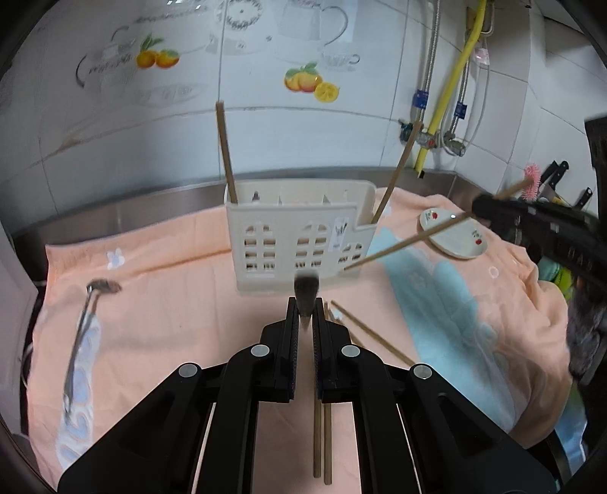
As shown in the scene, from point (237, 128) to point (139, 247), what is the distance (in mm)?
247

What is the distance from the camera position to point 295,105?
1.076 feet

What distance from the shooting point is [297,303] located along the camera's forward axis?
11.5 centimetres

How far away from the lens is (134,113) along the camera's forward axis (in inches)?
8.88

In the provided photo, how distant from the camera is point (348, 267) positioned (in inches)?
13.13

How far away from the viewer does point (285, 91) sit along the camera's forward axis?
1.001 ft

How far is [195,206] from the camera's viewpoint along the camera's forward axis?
33.6 centimetres

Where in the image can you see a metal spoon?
(81,327)

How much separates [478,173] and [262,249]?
641mm

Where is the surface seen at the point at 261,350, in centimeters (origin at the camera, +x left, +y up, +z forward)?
(1.7, -3.9, 7.9)

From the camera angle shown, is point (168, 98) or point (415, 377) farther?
point (168, 98)

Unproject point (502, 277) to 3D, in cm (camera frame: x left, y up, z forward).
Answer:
(-43.6, -7.1, 37.9)

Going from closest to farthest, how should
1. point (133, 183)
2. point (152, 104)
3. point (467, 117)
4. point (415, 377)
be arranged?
point (415, 377) < point (152, 104) < point (133, 183) < point (467, 117)

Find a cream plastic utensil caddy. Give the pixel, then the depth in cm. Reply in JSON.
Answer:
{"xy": [300, 232], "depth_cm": 26.5}

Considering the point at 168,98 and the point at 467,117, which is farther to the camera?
the point at 467,117

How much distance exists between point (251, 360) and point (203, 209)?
1.057 feet

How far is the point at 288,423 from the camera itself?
18.9cm

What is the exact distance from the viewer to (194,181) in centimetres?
33.9

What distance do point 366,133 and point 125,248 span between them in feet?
1.60
